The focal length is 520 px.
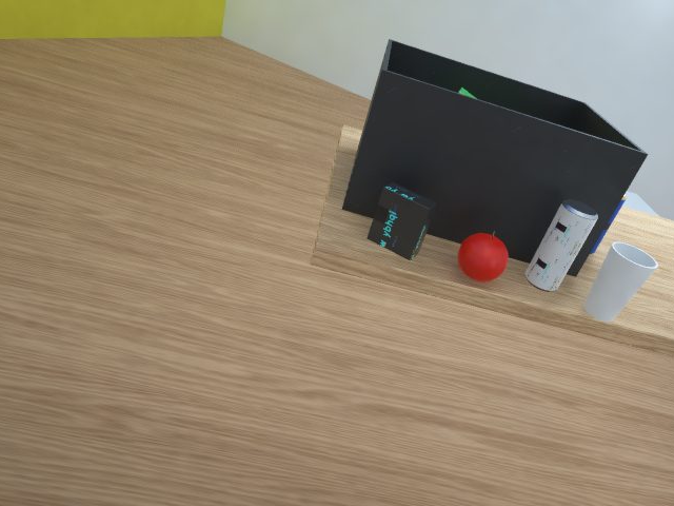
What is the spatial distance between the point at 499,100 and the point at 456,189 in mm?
317

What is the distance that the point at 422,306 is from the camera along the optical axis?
6.647ft

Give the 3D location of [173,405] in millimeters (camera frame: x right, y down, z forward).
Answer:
(-420, 392, 1370)

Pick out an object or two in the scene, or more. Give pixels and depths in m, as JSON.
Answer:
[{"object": "box", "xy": [401, 220], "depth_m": 0.715}, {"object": "cup", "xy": [618, 280], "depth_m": 0.687}, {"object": "can", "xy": [560, 245], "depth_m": 0.714}]

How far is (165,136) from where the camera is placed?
275.5cm

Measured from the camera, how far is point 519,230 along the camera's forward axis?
79.5 cm

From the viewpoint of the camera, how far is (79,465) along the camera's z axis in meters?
1.182

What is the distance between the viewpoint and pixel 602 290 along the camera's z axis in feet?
2.322

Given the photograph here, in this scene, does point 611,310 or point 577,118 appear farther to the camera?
point 577,118

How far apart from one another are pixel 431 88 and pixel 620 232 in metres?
0.619

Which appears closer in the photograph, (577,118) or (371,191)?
(371,191)

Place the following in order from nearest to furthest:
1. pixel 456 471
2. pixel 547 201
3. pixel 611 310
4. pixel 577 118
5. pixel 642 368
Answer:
pixel 611 310
pixel 547 201
pixel 577 118
pixel 456 471
pixel 642 368

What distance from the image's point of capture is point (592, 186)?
74.5 cm

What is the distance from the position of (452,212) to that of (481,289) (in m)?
0.141

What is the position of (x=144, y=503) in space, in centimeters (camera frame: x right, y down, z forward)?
(-41.0, 53.6, 114.3)

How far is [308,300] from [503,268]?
1.228m

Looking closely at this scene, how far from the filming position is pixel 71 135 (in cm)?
249.6

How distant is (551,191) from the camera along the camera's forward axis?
757mm
